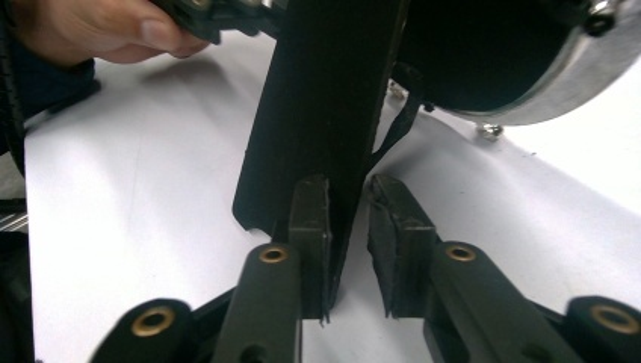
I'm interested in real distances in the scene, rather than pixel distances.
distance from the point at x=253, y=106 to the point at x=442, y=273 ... 0.177m
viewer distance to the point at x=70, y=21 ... 0.183m
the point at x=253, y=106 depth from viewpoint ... 0.214m
